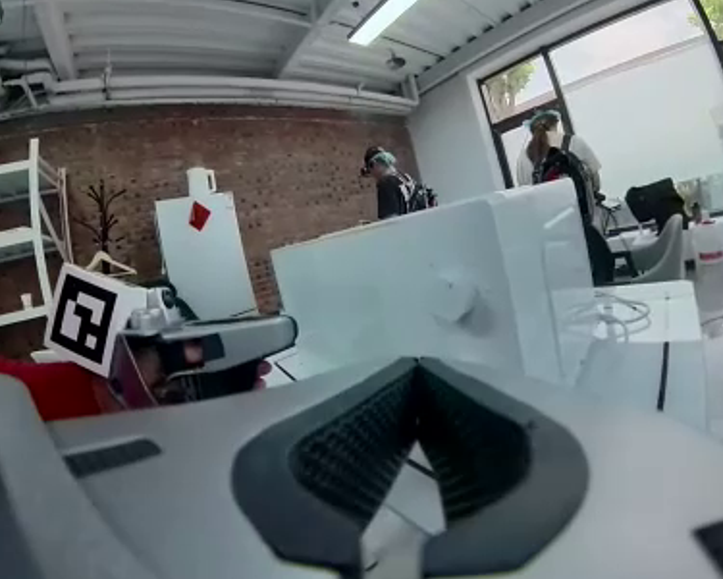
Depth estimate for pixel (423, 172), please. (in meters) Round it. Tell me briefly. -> The distance between the lens and pixel (423, 172) is 3.5 m.
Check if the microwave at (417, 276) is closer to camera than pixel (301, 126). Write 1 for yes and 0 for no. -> 1
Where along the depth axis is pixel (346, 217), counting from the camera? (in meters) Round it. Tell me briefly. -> Pixel (346, 217) has a depth from the camera of 3.1 m.
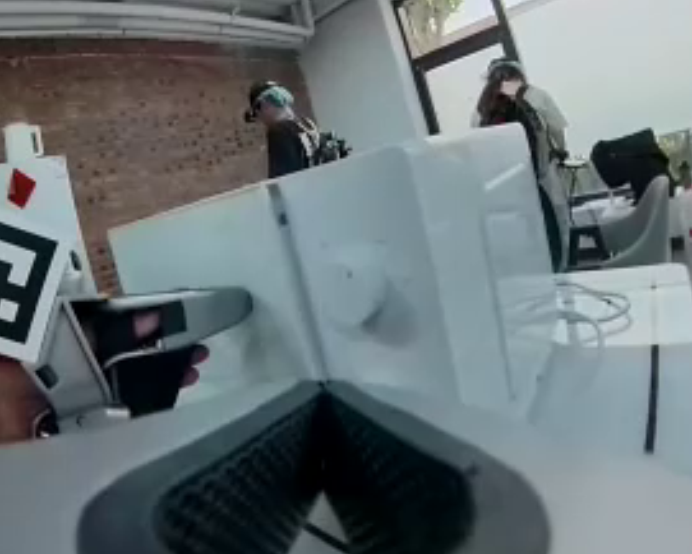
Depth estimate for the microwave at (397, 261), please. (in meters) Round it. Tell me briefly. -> The distance between the lens and the microwave at (397, 261) is 0.2 m.
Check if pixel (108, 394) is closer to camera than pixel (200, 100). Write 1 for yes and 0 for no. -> 1
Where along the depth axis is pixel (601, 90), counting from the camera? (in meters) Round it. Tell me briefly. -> Pixel (601, 90) has a depth from the camera of 2.3 m.
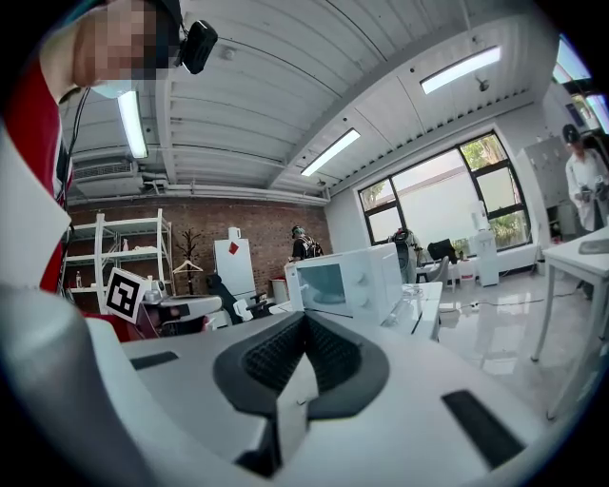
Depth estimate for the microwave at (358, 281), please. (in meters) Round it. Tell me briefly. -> The distance between the lens and the microwave at (358, 281) is 0.4 m.
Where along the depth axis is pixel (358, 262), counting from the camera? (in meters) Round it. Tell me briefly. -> Pixel (358, 262) has a depth from the camera of 0.4 m.
